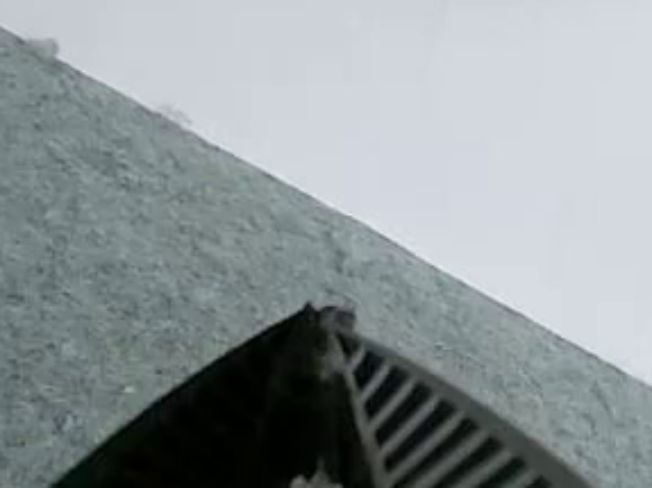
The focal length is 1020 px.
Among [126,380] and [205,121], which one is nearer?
[126,380]

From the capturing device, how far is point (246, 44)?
1.458ft

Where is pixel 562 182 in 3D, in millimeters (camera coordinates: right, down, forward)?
(114, -30, 488)

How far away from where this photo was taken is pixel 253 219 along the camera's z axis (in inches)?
17.29

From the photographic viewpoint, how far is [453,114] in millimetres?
466

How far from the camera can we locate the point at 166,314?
35.4cm

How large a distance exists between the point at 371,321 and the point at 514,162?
4.37 inches

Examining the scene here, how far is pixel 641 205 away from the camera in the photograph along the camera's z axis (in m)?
0.497

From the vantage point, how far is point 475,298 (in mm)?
510

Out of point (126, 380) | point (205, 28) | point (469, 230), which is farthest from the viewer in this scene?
point (469, 230)

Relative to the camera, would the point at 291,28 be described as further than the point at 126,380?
Yes

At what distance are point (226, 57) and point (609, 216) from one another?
0.668ft

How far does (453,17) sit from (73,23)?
0.533 ft

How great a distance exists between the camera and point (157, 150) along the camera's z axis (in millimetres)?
434

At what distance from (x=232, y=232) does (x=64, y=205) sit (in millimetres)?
76

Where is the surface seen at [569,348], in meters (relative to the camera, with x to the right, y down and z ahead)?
(0.127, 0.055, 0.530)

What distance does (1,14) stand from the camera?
432 mm

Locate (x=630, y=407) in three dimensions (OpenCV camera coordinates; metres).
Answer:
(0.157, 0.084, 0.524)

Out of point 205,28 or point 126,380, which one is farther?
point 205,28

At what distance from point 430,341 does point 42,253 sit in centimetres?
18.1

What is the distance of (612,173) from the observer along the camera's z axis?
487 millimetres

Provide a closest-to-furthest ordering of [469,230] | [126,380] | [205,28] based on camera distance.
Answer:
[126,380] → [205,28] → [469,230]

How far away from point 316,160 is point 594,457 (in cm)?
18.5
